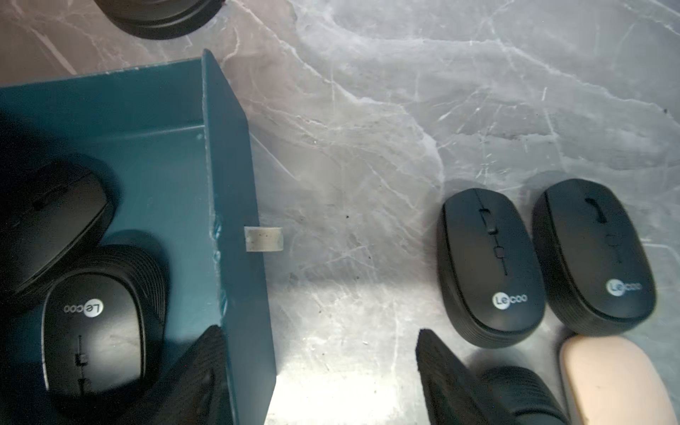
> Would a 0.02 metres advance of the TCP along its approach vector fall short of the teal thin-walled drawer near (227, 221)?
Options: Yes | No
Yes
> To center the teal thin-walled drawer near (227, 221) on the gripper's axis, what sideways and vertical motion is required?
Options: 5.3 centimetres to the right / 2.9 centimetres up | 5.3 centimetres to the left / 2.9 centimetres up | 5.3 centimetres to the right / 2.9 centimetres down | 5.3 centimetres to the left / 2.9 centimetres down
5.3 centimetres to the left / 2.9 centimetres up
